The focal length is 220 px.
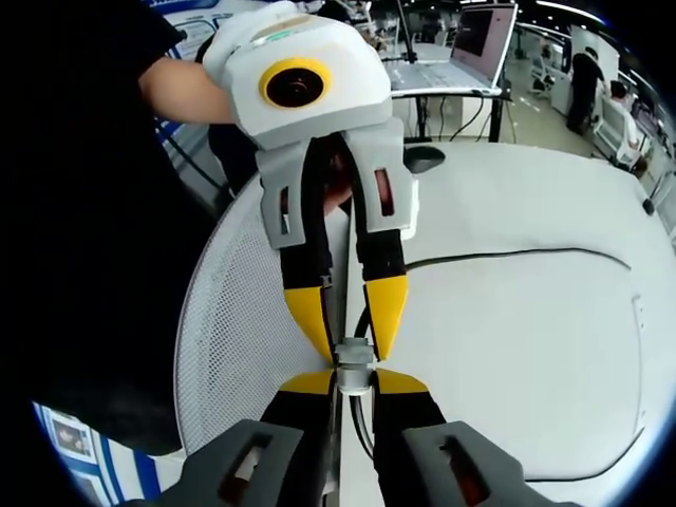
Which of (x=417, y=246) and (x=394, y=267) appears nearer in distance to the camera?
(x=394, y=267)

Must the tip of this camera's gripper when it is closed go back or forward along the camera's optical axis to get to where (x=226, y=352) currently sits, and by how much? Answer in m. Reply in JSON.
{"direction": "forward", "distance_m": 0.070}

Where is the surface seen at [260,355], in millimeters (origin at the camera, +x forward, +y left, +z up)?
(226, 98, -106)

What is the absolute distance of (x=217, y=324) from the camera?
200 millimetres

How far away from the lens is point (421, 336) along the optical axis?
0.254 meters

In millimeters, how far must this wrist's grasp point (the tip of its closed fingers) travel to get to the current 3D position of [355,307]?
170

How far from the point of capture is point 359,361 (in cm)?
11.0

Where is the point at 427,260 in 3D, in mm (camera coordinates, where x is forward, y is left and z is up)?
(303, -113, 3)

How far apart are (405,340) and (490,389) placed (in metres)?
0.130

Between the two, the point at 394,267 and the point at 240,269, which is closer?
the point at 394,267

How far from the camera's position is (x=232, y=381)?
184 millimetres

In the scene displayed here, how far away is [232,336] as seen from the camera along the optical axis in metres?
0.209

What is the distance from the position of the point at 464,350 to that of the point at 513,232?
0.679ft

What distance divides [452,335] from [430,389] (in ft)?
0.234

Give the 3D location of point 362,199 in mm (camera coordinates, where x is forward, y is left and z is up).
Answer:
(108, -8, 31)

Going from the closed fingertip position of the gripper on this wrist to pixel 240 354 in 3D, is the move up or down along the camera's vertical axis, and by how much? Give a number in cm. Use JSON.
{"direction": "down", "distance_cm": 3.7}

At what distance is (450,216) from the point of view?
33.2 centimetres

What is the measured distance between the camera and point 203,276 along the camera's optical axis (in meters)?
0.202

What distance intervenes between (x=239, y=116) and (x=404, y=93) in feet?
1.376

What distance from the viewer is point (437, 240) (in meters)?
0.316

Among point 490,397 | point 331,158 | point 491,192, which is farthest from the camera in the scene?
point 491,192

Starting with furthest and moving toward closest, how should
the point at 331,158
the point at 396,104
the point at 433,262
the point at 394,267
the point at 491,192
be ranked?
1. the point at 396,104
2. the point at 491,192
3. the point at 433,262
4. the point at 331,158
5. the point at 394,267

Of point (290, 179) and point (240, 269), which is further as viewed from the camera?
point (240, 269)

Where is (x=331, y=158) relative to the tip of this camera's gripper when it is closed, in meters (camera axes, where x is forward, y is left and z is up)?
(0.005, 0.014, 0.127)

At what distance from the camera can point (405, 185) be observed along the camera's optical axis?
10.3cm

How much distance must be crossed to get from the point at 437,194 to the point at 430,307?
0.677 ft

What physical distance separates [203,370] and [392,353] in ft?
0.695
